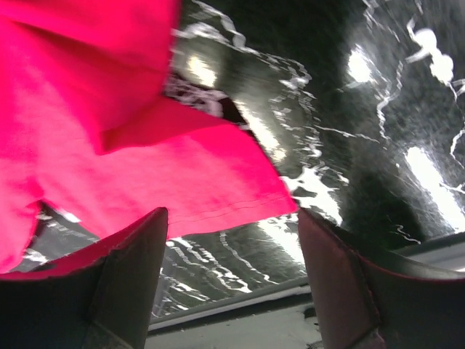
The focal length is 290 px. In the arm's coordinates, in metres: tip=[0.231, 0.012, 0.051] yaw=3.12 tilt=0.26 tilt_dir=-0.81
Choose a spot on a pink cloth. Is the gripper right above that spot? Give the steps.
Pink cloth: pixel (89, 170)
Spot straight below the gripper: (245, 163)
Offset right in the picture ≈ -0.119 m
Offset up in the picture ≈ -0.022 m
Picture right, in the arm's axes = (cos(yaw), sin(yaw)) = (cos(3.12), sin(3.12)) = (-1.000, 0.022)
Picture up, in the arm's axes = (-sin(yaw), cos(yaw)) = (-0.022, -1.000)
Move = offset right × picture right + offset up × picture up = -0.119 × (-1.000, 0.022) + (-0.022) × (-0.022, -1.000) = (0.119, 0.019) m
Goal = tip + move = (0.231, 0.012) + (0.119, 0.019) = (0.350, 0.031) m
Distance to move = √(0.119² + 0.019²) = 0.121 m
Lined up (within 0.02 m)? 0.121 ≥ 0.02, so no
